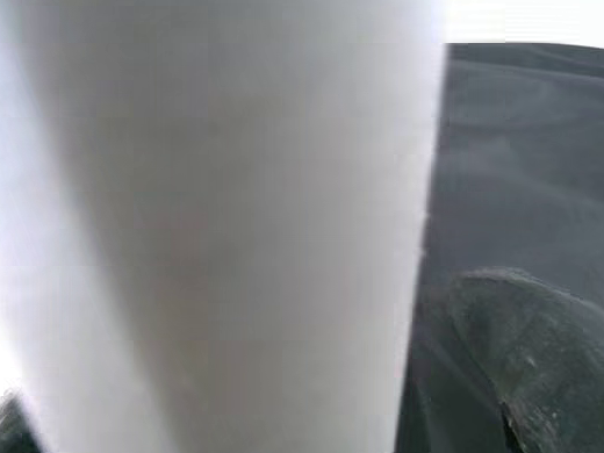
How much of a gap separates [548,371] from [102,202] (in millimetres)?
79

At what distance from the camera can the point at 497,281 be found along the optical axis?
0.276 ft

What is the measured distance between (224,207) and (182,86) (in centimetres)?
2.3

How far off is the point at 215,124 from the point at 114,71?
0.02m

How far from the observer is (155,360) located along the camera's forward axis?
0.07 meters

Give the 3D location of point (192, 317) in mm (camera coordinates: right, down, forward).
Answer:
(-16, 14, 69)

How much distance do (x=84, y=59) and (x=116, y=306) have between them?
1.87 inches

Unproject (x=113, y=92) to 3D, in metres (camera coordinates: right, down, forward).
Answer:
(-0.034, -0.024, 0.085)

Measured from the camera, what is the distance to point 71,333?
8.4 centimetres

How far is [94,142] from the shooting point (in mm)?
89

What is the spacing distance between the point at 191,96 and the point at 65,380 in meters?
0.05

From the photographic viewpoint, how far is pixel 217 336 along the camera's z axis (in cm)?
6.9

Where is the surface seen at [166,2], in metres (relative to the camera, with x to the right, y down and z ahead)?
(-0.024, -0.039, 0.083)

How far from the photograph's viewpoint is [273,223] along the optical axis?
8.6cm

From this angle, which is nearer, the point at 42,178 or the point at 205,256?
the point at 205,256

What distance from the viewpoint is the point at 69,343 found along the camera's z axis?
3.25 inches

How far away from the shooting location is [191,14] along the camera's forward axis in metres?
0.09

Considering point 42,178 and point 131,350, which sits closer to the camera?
point 131,350

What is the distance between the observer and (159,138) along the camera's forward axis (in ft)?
0.27
